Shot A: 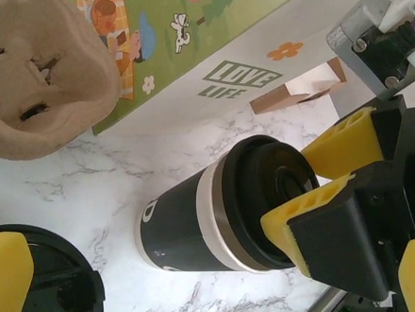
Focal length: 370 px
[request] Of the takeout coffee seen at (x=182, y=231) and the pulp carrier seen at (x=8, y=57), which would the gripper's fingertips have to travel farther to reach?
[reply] pulp carrier
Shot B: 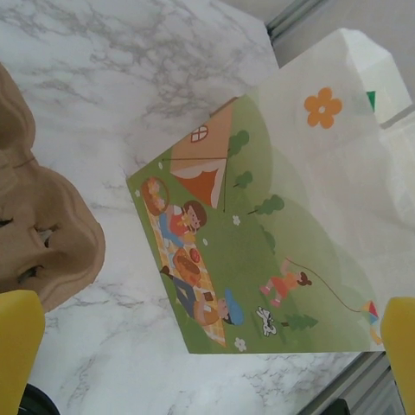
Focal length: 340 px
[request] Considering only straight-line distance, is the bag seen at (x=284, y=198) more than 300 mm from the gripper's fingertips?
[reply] No
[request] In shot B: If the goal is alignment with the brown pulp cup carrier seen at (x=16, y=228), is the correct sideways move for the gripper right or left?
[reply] left
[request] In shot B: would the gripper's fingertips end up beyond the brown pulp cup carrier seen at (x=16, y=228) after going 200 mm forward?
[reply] Yes
